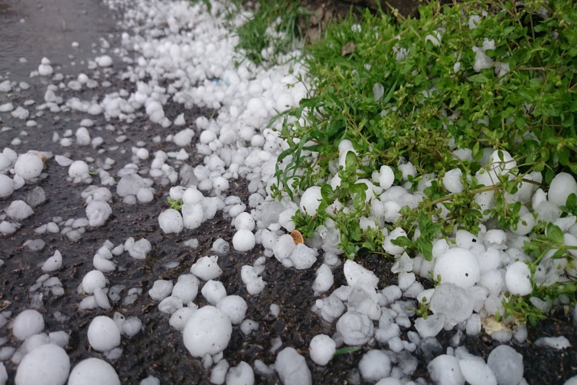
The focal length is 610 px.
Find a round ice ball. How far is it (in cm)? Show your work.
Location: (207, 332)
Opposite edges: (189, 352), (223, 313)
Size in the image = √((223 − 189)² + (352 − 313)²) = 52 px
Physical size ≈ 2.5 cm
Depth = focal length × physical size / size in the image = 610 × 2.5 / 52 = 29.3 cm
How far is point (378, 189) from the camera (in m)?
0.36
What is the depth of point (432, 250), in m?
0.32
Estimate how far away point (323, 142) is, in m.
0.39
